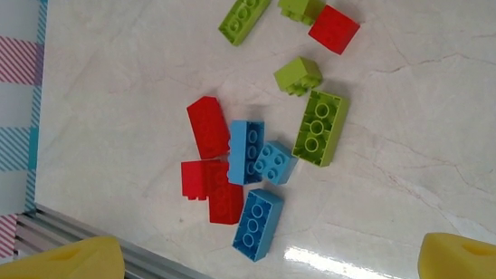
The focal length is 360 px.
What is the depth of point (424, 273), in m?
0.091
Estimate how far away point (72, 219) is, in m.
0.591
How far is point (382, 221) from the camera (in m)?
0.302
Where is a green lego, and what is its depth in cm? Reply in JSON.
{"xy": [252, 2], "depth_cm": 38.2}
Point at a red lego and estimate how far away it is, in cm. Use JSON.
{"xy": [333, 29], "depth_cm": 31.4}
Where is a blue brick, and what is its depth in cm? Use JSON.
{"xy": [262, 208], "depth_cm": 34.6}
